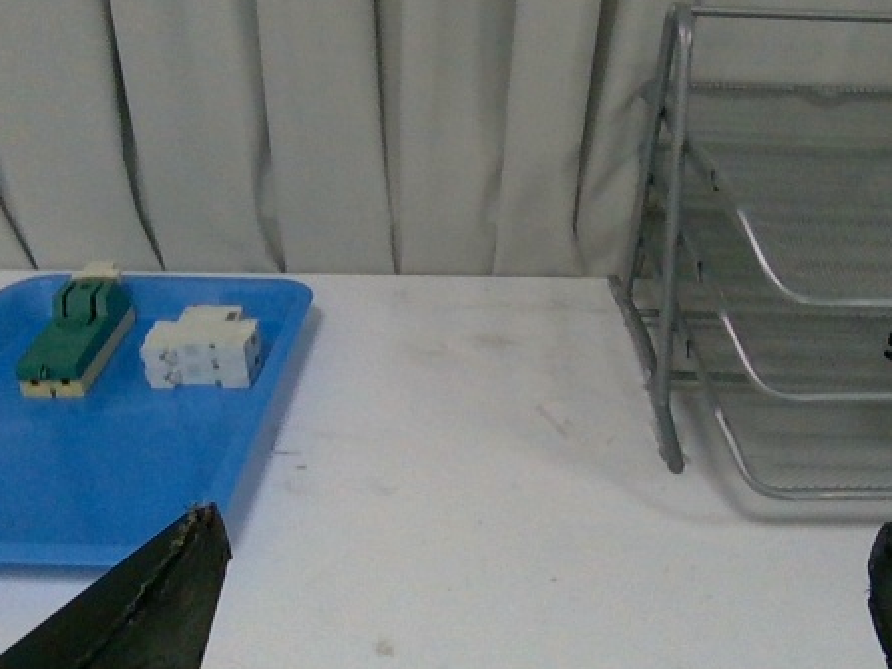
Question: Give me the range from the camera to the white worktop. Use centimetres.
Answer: I'd estimate 48 centimetres.

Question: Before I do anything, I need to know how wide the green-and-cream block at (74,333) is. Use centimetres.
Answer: That'd be about 5 centimetres.

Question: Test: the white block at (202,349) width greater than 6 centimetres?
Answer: yes

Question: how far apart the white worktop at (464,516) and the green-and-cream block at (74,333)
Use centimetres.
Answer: My estimate is 34 centimetres.

